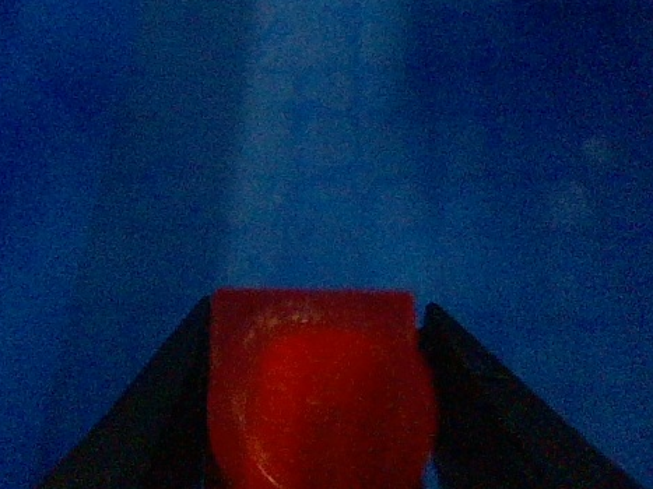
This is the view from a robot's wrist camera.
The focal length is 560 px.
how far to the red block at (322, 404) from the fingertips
Straight-line range from the fingertips to the red block at (322, 404): 2.7 centimeters.

